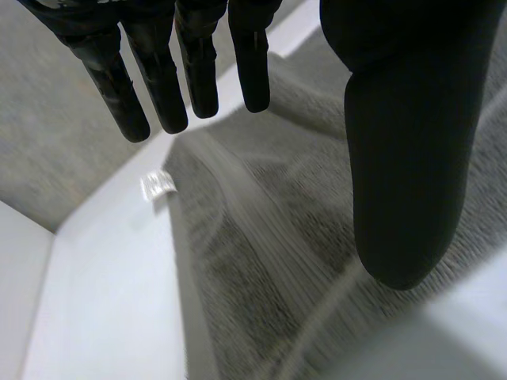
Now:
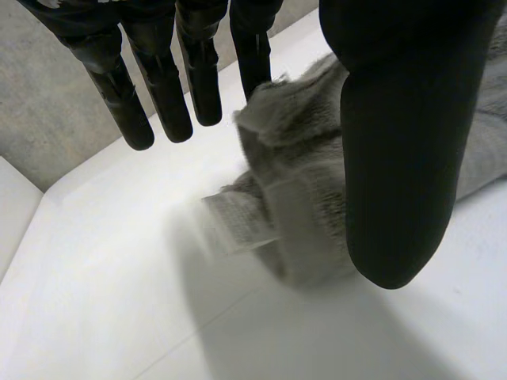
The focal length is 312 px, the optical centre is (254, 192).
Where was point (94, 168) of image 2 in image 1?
[98, 205]
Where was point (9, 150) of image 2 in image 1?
[17, 199]
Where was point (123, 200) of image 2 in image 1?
[131, 238]
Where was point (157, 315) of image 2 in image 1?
[176, 346]
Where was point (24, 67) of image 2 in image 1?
[19, 122]
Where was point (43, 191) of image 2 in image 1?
[53, 233]
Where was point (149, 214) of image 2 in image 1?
[156, 251]
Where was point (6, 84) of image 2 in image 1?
[5, 140]
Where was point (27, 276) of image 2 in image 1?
[55, 320]
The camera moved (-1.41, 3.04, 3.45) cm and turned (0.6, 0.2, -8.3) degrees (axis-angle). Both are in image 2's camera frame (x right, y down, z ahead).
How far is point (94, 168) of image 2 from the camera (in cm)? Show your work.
Same point in image 1: (98, 205)
Lens distortion: small
Corrected for the turn = (98, 205) rotated by (-0.6, -0.2, 8.3) degrees = (96, 186)
Parallax in y = 186 - 168 = 18 px
Pixels from centre = 186 - 192 = -6 px
Depth = (focal length * move down - pixels from centre * move ahead) / parallax = (312 * 3.04 - (-6) * 3.45) / 18 = (948.48 - (-20.7)) / 18 = 969.18 / 18 = 53.8 cm
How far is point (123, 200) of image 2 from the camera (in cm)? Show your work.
Same point in image 1: (131, 238)
Lens distortion: small
Corrected for the turn = (131, 238) rotated by (-0.6, -0.2, 8.3) degrees = (124, 223)
Parallax in y = 223 - 200 = 23 px
Pixels from centre = 223 - 192 = 31 px
Depth = (focal length * move down - pixels from centre * move ahead) / parallax = (312 * 3.04 - 31 * 3.45) / 23 = (948.48 - 106.95) / 23 = 841.53 / 23 = 36.6 cm
